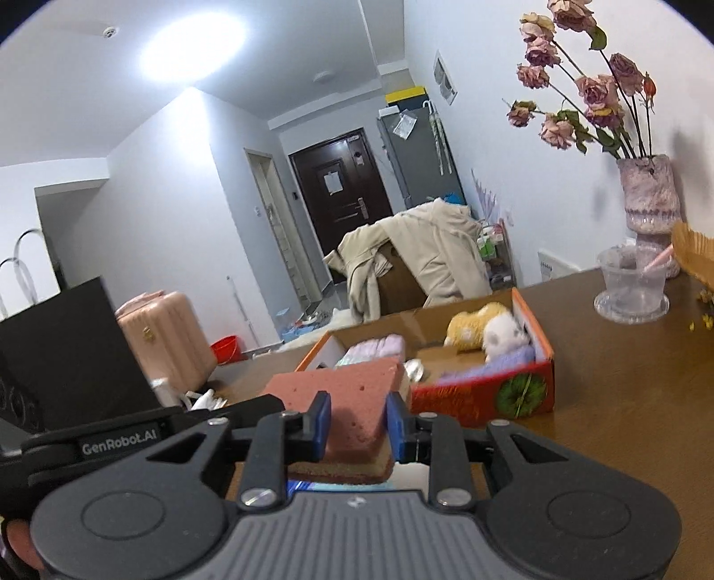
1. At which pixel can you see the white plush toy, and how far away, in m?
<504, 335>, 0.41 m
2. What's the distance from my viewpoint to point <563, 76>? Reply in plain English.
That's 0.61 m.
